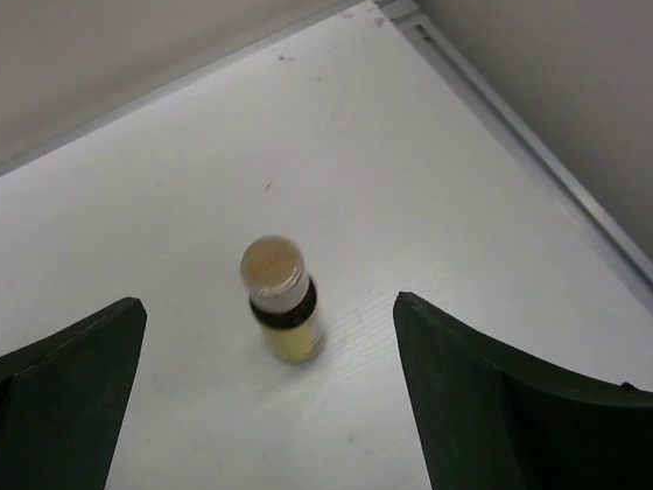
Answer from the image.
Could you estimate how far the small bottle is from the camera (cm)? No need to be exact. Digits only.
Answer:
19
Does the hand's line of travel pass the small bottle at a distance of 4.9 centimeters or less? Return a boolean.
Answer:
true
